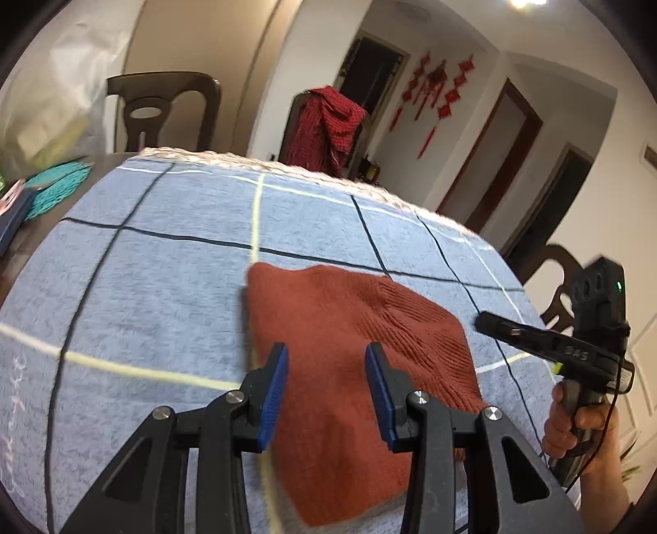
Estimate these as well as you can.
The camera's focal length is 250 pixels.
Estimate the distance from the camera to the spot at (297, 342).
16.4 centimetres.
The spot at (227, 470) is how far from the camera?
4.5 centimetres.
When you look at this picture and think about how far things are from the camera, which would you say is nearer, the spot at (271, 232) or the spot at (305, 446)?
The spot at (305, 446).
How far is the spot at (398, 245) from me, looking through this camera?
38.2 centimetres.
The spot at (506, 308) is how far from the camera?
38.9 centimetres.
In this image, is the spot at (245, 192) over 80 centimetres away from the camera?
No.
Between the spot at (227, 470) and the spot at (398, 245), what's the distance?
37.9 centimetres.
